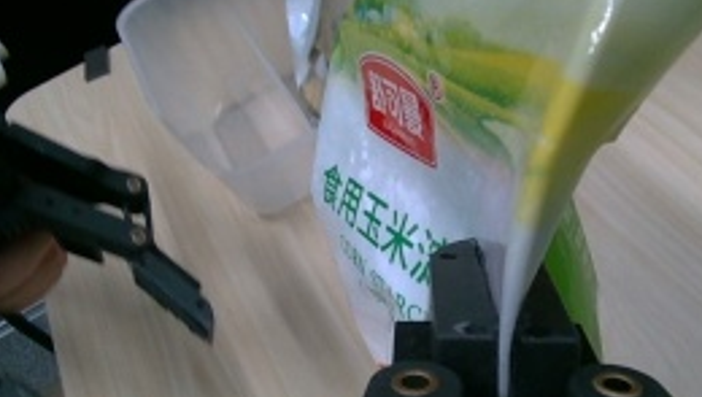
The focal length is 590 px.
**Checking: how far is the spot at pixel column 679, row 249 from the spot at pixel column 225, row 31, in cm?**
roughly 31.9 cm

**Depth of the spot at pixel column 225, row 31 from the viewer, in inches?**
roughly 16.6 in

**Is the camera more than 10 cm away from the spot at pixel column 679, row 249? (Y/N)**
Y

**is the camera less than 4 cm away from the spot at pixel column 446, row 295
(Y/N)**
N

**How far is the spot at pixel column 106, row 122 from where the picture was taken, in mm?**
roughly 492 mm

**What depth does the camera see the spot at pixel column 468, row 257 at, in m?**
roughly 0.100 m

